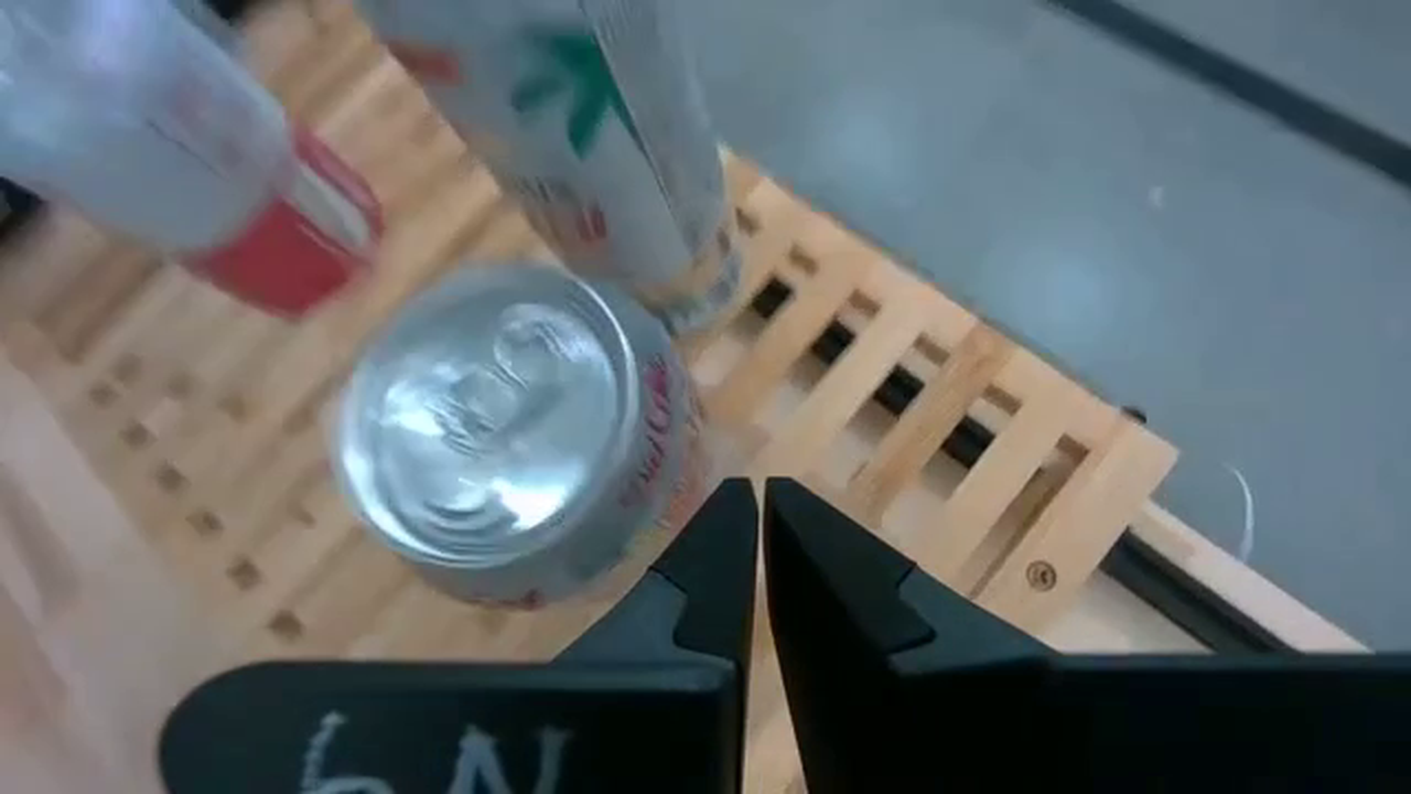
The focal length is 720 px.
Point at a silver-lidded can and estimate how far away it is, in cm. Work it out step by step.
Location: (521, 451)
Edges: (371, 528), (666, 334)
Size in pixels = √((666 − 371)² + (528 − 334)²) = 353 px
Real size ≈ 6.0 cm
Distance from the camera = focal length × real size / size in pixels = 720 × 6.0 / 353 = 12.2 cm
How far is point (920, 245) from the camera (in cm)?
130.7
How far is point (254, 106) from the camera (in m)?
0.212
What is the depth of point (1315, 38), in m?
1.297
